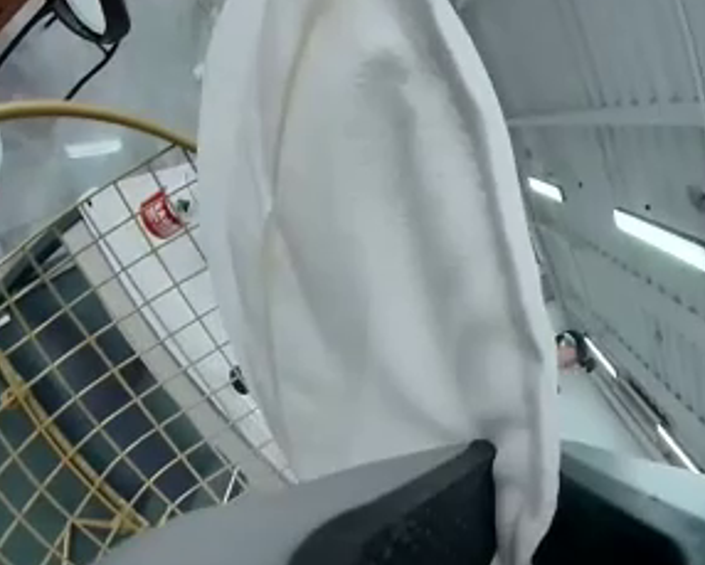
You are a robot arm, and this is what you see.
1. From the viewpoint of this shot, is the point at 656,351 under 2m away? (Y/N)
N
2. Give me the range from the camera to the point at 637,331. Report lengths in metres. No need to be exact.
The point at 637,331 sits about 3.6m away.
3. Range to the point at 605,262? Report lengths in metres. No need to be exact.
I'd say 3.7m.
4. How far away does the point at 543,50 sit from the point where this was shot? Report lengths in metres. No need to be exact.
I'd say 3.0m.
5. What's the depth to the point at 563,171? Report lengths in metres. No need to be exact.
Maybe 4.0m.
6. Distance between the point at 563,171 and the point at 637,331 please
Report lengths in metres. No need to be exact.
Close to 2.3m.
